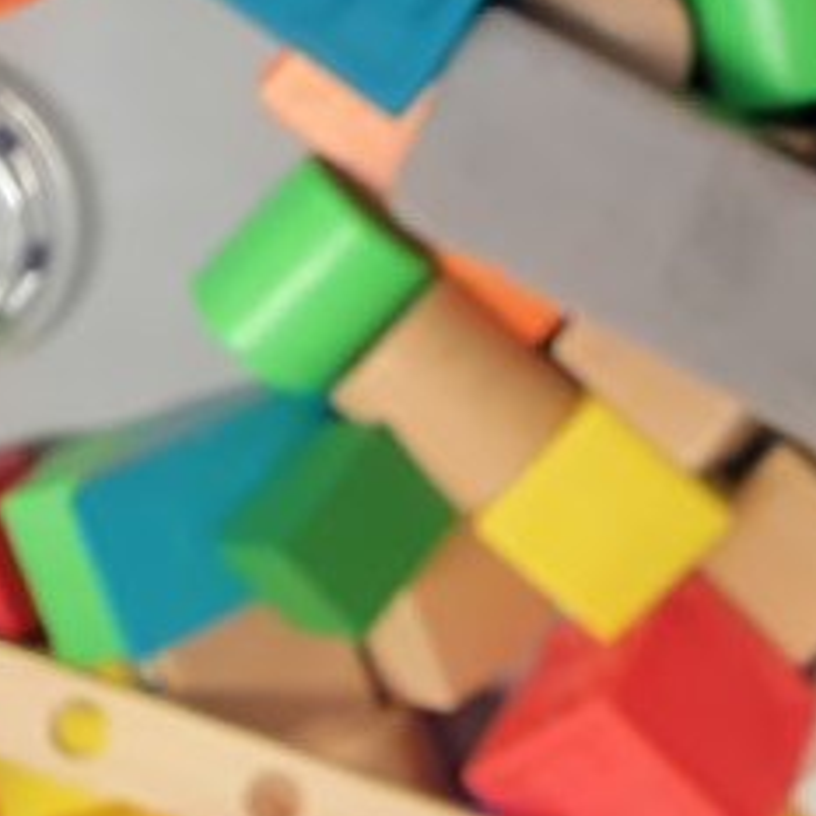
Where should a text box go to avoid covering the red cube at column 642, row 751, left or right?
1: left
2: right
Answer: 1: left
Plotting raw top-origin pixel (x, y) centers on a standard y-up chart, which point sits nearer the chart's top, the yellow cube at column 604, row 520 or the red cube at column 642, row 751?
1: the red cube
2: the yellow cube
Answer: 1: the red cube
